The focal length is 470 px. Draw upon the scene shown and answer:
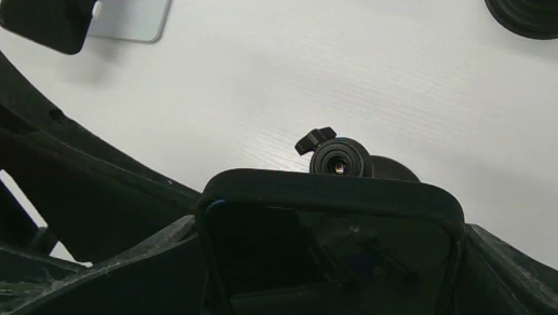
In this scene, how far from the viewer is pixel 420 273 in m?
0.12

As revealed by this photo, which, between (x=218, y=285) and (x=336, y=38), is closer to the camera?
(x=218, y=285)

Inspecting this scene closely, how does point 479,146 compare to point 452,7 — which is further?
point 452,7

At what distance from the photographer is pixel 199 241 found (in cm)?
13.1

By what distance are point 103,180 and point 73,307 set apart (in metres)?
0.11

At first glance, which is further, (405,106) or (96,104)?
(96,104)

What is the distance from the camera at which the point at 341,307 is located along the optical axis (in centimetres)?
13.1

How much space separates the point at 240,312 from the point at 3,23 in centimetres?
41.4

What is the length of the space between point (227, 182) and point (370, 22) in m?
0.39

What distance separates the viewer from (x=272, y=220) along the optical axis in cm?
12.0

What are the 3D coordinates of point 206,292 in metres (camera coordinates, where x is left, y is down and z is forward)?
(0.021, 0.041, 0.142)

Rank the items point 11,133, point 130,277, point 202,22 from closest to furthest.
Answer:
point 130,277 → point 11,133 → point 202,22

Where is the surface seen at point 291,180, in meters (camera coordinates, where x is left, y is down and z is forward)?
(-0.004, 0.006, 0.122)

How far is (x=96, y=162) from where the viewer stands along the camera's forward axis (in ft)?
0.59

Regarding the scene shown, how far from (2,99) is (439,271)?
0.497 ft

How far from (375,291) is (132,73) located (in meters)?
0.45

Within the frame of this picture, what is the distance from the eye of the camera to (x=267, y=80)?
1.574 ft

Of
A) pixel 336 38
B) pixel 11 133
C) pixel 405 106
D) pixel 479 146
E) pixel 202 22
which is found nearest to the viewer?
pixel 11 133

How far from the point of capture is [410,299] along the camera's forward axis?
0.12 metres

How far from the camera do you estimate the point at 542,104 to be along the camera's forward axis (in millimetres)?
404

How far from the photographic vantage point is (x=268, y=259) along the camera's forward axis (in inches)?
5.03

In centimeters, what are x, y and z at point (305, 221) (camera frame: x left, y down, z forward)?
(-0.7, 1.6, 11.8)

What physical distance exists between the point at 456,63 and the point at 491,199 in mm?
136
